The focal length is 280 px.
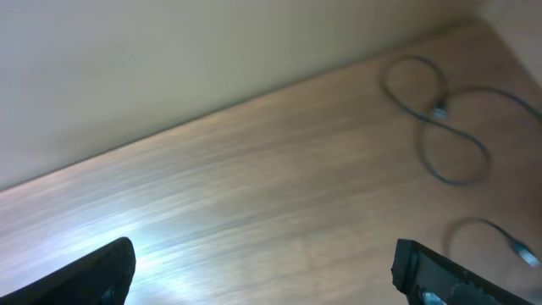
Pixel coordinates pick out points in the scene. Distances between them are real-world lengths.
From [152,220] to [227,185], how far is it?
0.157 meters

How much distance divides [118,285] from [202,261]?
42.3 centimetres

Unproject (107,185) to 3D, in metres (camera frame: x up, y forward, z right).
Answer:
(-0.069, 0.554, -0.325)

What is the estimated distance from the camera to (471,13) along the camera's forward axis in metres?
0.543

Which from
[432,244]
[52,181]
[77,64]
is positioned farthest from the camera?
[52,181]

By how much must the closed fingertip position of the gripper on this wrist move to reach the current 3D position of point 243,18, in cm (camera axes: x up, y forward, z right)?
(23.2, 30.9, -3.6)

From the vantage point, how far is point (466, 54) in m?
0.527

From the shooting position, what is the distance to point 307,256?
0.452 metres

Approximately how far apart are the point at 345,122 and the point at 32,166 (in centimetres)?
64.5

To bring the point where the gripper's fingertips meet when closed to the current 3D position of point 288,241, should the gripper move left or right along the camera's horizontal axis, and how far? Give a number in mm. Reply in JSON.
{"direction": "right", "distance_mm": 34}

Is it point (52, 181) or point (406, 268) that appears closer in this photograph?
point (406, 268)

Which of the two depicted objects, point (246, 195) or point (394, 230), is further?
point (246, 195)

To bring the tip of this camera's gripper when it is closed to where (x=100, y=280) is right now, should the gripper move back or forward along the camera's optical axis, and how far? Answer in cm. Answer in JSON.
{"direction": "back", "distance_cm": 1.9}

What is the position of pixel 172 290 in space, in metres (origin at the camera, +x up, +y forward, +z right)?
(-0.237, 0.467, -0.164)

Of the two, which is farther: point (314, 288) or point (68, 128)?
point (68, 128)

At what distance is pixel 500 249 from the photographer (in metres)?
0.412

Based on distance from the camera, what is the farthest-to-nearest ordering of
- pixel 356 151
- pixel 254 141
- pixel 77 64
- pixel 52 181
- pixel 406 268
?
pixel 52 181 > pixel 254 141 > pixel 356 151 > pixel 77 64 > pixel 406 268

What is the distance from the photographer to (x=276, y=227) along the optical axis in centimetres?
47.5

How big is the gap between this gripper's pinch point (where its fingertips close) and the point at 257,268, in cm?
39.7

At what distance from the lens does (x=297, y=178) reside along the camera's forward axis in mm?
498

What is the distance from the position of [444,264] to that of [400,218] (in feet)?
1.375

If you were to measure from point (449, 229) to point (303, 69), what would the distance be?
38.1 cm

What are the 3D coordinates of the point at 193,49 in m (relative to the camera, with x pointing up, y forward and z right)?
(0.160, 0.427, -0.116)

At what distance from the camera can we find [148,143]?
22.49 inches

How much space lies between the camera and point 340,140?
0.509m

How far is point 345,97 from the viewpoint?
0.537 meters

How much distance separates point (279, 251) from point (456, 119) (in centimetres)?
39.0
